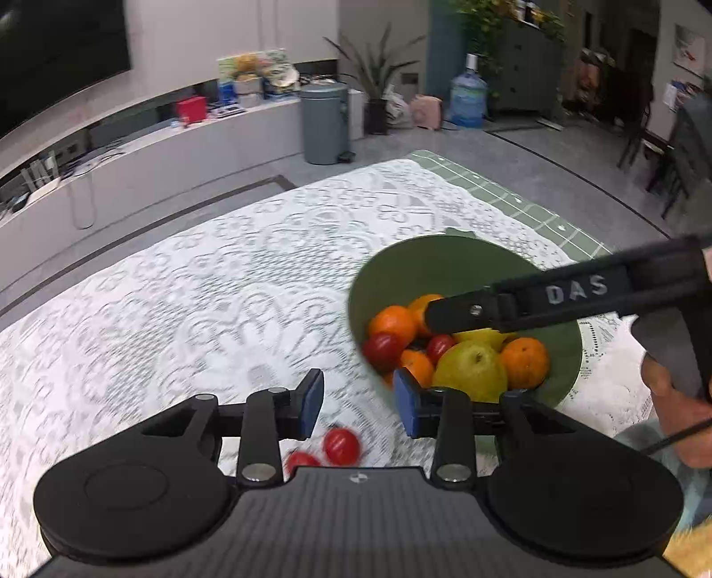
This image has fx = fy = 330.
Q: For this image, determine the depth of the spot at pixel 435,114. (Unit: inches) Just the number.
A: 77.9
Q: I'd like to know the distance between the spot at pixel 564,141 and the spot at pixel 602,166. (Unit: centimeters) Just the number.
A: 47.4
